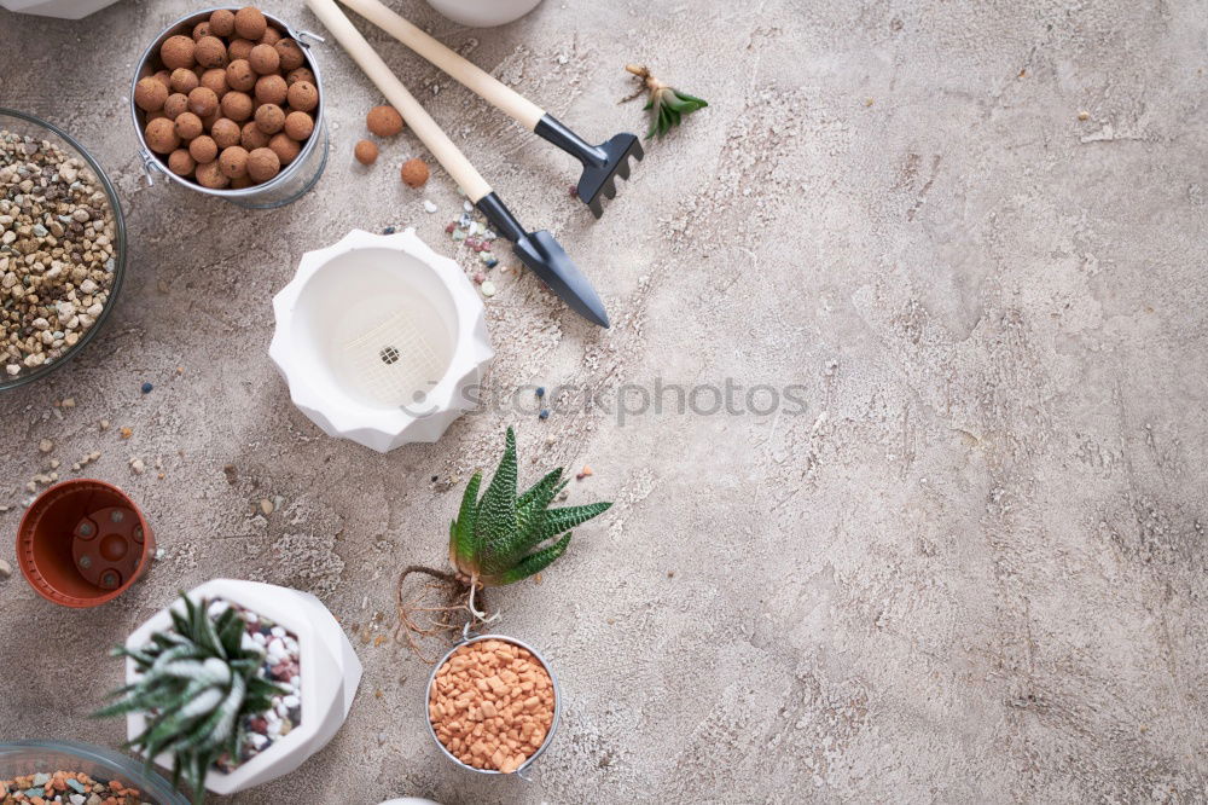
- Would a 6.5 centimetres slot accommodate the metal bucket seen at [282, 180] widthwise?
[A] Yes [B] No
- B
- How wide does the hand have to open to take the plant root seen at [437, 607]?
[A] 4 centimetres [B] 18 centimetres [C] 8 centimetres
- A
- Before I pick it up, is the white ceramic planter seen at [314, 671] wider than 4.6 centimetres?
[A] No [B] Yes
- B
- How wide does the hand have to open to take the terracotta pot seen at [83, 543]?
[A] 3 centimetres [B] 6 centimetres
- B
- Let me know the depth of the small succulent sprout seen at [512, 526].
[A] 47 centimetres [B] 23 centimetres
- A
